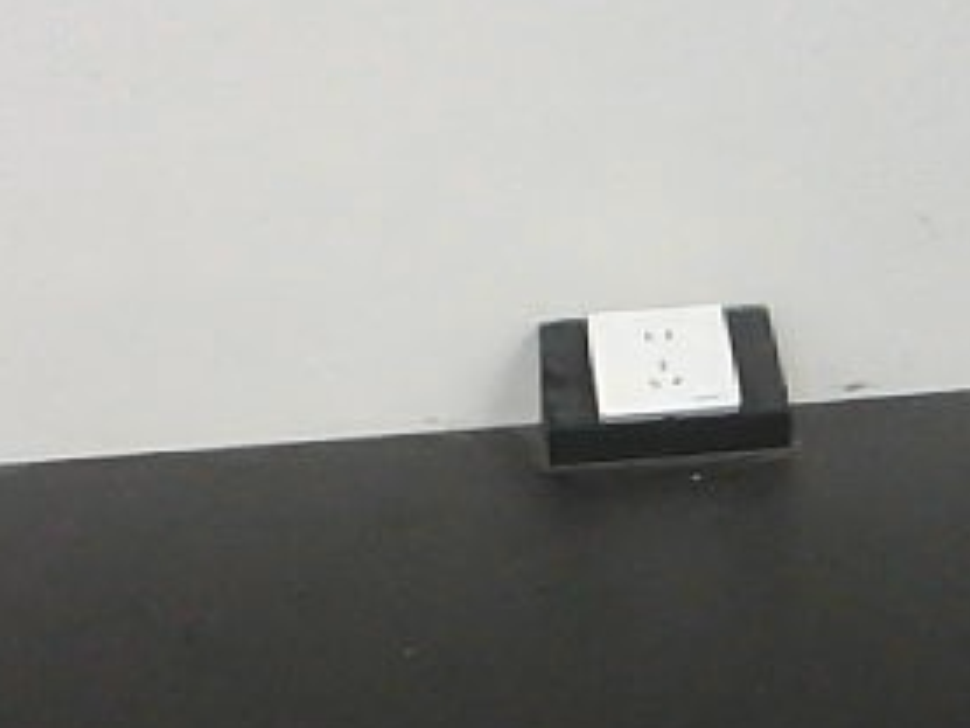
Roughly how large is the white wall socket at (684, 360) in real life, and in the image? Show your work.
Physical size ≈ 8.5 cm
Edge pixels: (594, 368), (734, 357)
Apparent size = √((734 − 594)² + (368 − 357)²) = 140 px
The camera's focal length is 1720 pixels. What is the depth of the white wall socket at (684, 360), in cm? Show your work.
Distance from the camera = focal length × physical size ÷ apparent size = 1720 × 8.5 ÷ 140 = 104.4 cm
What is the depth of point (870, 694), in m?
0.73
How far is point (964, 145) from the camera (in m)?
1.06
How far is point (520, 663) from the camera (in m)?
0.79
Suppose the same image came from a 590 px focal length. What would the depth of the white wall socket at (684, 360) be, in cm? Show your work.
Distance from the camera = focal length × physical size ÷ apparent size = 590 × 8.5 ÷ 140 = 35.8 cm
